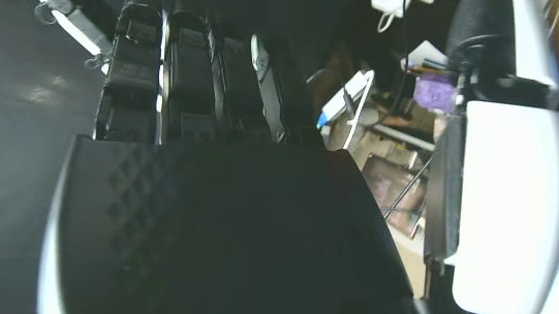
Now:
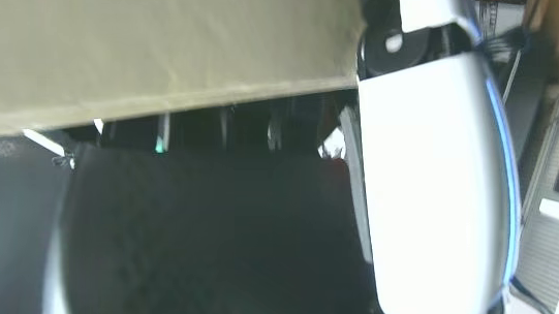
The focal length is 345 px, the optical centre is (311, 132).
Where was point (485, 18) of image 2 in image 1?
out of view
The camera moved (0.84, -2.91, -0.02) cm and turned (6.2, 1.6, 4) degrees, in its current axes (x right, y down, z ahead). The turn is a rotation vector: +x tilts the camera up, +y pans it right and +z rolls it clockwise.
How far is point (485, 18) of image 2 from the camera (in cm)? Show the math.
In image 1: out of view, so can't triangulate
Estimated depth ≈ 56.3 cm
